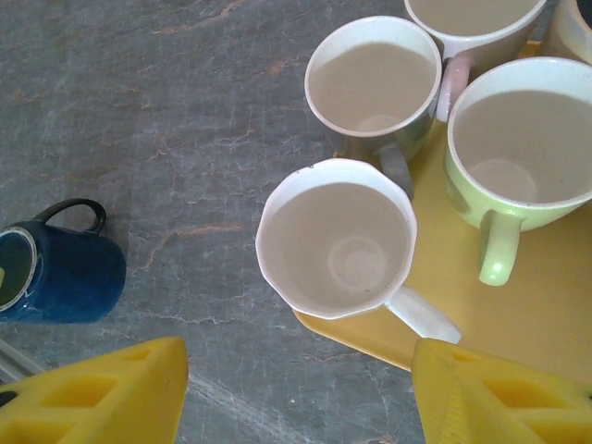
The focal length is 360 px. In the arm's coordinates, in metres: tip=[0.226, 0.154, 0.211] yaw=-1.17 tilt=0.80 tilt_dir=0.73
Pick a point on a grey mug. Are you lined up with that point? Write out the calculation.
Grey mug: at (369, 83)
Going straight down, the gripper lands at: (383, 338)
Error right in the image ~ 0.011 m, after correcting for the viewing angle (in raw pixels, the point is left of the landing spot)
Error up in the image ~ 0.174 m
Image right, in the arm's axes = (cos(yaw), sin(yaw)) = (cos(-1.17), sin(-1.17)) = (0.390, -0.921)
Image up, in the arm's axes = (-sin(yaw), cos(yaw)) = (0.921, 0.390)
Move = error right * image right + error up * image up = 0.011 * (0.390, -0.921) + 0.174 * (0.921, 0.390) = (0.165, 0.058) m
New position = tip + move = (0.226, 0.154) + (0.165, 0.058) = (0.391, 0.212) m
Distance to move = sqrt(0.165**2 + 0.058**2) = 0.175 m
Lined up (within 0.02 m)? 0.175 >= 0.02, so no
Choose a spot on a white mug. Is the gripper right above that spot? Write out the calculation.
White mug: at (339, 245)
Going straight down, the gripper lands at: (383, 338)
Error right in the image ~ -0.028 m
Error up in the image ~ 0.069 m
Image right, in the arm's axes = (cos(yaw), sin(yaw)) = (cos(-1.17), sin(-1.17)) = (0.390, -0.921)
Image up, in the arm's axes = (-sin(yaw), cos(yaw)) = (0.921, 0.390)
Move = error right * image right + error up * image up = -0.028 * (0.390, -0.921) + 0.069 * (0.921, 0.390) = (0.053, 0.053) m
New position = tip + move = (0.226, 0.154) + (0.053, 0.053) = (0.279, 0.207) m
Distance to move = sqrt(0.053**2 + 0.053**2) = 0.075 m
Lined up (within 0.02 m)? 0.075 >= 0.02, so no
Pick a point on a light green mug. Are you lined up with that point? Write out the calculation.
Light green mug: at (523, 148)
Going straight down, the gripper lands at: (383, 338)
Error right in the image ~ 0.107 m
Error up in the image ~ 0.125 m
Image right, in the arm's axes = (cos(yaw), sin(yaw)) = (cos(-1.17), sin(-1.17)) = (0.390, -0.921)
Image up, in the arm's axes = (-sin(yaw), cos(yaw)) = (0.921, 0.390)
Move = error right * image right + error up * image up = 0.107 * (0.390, -0.921) + 0.125 * (0.921, 0.390) = (0.157, -0.050) m
New position = tip + move = (0.226, 0.154) + (0.157, -0.050) = (0.383, 0.104) m
Distance to move = sqrt(0.157**2 + (-0.050)**2) = 0.165 m
Lined up (within 0.02 m)? 0.165 >= 0.02, so no
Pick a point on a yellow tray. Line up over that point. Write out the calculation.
Yellow tray: at (547, 324)
Going straight down, the gripper lands at: (383, 338)
Error right in the image ~ 0.109 m
Error up in the image ~ 0.008 m
Image right, in the arm's axes = (cos(yaw), sin(yaw)) = (cos(-1.17), sin(-1.17)) = (0.390, -0.921)
Image up, in the arm's axes = (-sin(yaw), cos(yaw)) = (0.921, 0.390)
Move = error right * image right + error up * image up = 0.109 * (0.390, -0.921) + 0.008 * (0.921, 0.390) = (0.050, -0.097) m
New position = tip + move = (0.226, 0.154) + (0.050, -0.097) = (0.276, 0.057) m
Distance to move = sqrt(0.050**2 + (-0.097)**2) = 0.109 m
Lined up already (within 0.02 m)? 0.109 >= 0.02, so no
